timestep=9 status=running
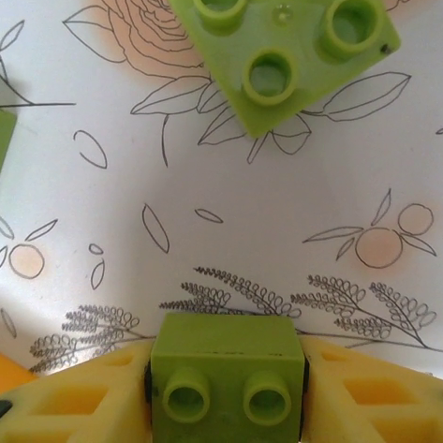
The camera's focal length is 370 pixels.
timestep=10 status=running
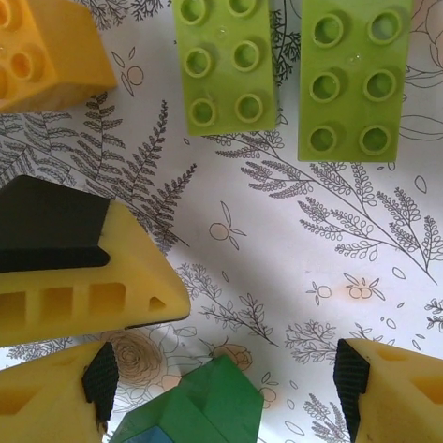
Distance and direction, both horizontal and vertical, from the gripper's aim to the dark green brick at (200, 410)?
Go 9 millimetres to the left and 55 millimetres down.
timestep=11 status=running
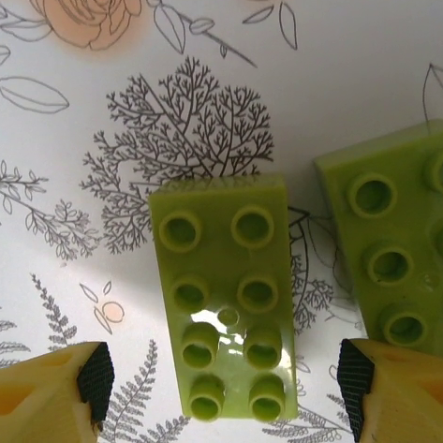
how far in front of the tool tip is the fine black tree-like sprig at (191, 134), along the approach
28 millimetres more.
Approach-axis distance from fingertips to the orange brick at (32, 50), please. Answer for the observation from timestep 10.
Something like 57 millimetres.
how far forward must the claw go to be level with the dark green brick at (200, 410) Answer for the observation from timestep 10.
Looks like 27 millimetres.
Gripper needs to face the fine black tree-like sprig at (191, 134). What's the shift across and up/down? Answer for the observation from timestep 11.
I'd say 9 millimetres to the left and 51 millimetres up.
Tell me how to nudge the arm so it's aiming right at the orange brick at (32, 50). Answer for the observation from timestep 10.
About 60 millimetres to the left and 71 millimetres up.
